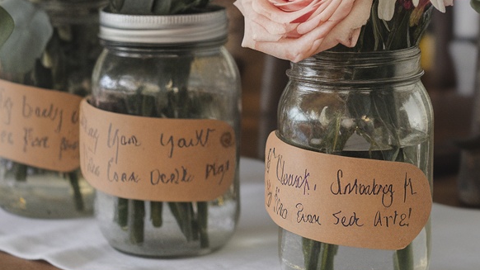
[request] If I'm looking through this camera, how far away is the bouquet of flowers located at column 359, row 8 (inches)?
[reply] 36
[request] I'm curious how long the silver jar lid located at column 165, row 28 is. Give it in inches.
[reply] 3
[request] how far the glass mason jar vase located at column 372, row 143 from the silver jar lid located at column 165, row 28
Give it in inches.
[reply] 6
